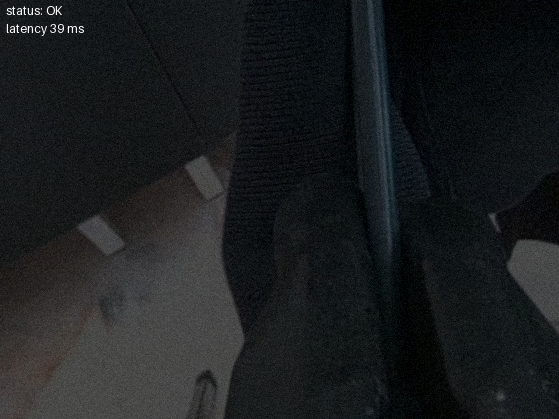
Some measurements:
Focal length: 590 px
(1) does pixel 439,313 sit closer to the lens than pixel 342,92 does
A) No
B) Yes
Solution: B) Yes
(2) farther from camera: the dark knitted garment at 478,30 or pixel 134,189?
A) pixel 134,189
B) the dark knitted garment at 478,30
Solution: A) pixel 134,189
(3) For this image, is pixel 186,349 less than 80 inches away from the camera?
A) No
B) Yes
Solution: B) Yes
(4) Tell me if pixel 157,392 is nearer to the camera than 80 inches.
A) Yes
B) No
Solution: A) Yes
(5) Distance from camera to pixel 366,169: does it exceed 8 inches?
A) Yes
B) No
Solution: B) No
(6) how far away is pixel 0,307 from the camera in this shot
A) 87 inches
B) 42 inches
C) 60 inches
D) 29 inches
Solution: B) 42 inches
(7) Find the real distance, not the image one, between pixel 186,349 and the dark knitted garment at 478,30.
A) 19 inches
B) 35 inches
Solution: B) 35 inches
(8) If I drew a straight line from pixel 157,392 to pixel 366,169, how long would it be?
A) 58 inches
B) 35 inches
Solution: B) 35 inches
